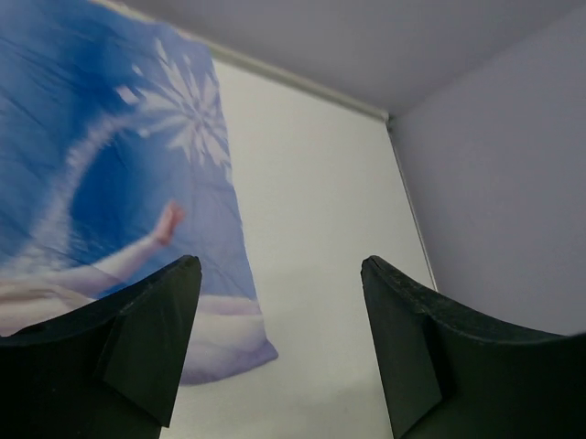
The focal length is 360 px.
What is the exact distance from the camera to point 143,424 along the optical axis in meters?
0.096

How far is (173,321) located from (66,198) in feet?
0.747

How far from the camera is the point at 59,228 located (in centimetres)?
27.7

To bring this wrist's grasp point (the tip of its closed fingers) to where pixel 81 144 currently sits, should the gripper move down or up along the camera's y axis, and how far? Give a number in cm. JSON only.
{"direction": "up", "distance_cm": 8.7}

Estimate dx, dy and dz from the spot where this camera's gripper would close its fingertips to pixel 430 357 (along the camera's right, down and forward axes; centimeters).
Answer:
(3.6, 1.3, -7.0)

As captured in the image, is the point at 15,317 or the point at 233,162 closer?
the point at 15,317

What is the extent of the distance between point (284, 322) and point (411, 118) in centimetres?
54.6

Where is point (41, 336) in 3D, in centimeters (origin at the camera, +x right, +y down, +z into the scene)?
(-5.1, 2.2, 7.1)

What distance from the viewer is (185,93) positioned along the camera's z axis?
411 millimetres

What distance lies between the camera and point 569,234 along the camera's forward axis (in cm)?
54.4

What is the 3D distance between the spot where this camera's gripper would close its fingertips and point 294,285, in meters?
0.274

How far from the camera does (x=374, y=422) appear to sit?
1.420 feet

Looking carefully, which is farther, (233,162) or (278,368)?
(233,162)

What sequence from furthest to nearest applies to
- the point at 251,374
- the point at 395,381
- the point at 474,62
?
the point at 474,62 → the point at 251,374 → the point at 395,381

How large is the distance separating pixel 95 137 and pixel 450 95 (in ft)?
2.052

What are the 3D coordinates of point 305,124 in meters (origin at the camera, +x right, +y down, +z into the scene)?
(0.015, -0.153, 0.550)

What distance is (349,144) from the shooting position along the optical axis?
61.4cm

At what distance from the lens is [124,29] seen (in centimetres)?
38.5

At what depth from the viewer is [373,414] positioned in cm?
43.5

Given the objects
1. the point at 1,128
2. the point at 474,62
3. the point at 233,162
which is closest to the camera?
the point at 1,128

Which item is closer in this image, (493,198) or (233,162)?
(233,162)

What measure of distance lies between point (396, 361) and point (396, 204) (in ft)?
1.885

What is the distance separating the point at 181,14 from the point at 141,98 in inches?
5.65

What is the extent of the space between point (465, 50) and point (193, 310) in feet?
2.164

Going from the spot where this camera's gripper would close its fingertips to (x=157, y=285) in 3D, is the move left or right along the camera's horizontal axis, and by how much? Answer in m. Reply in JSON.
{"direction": "left", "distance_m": 0.036}

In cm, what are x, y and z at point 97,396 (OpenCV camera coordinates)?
(-4.2, 3.6, 7.5)

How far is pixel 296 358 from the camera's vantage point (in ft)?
1.261
